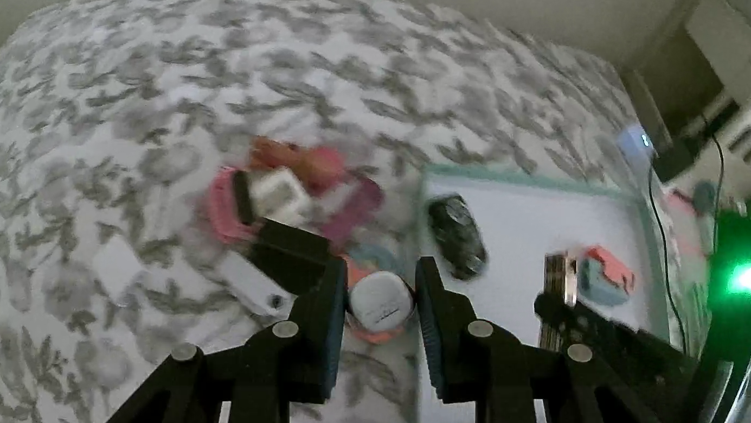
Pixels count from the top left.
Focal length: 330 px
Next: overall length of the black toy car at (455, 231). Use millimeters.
~69 mm
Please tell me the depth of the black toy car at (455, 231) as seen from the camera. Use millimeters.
~248 mm
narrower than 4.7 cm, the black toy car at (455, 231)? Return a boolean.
True
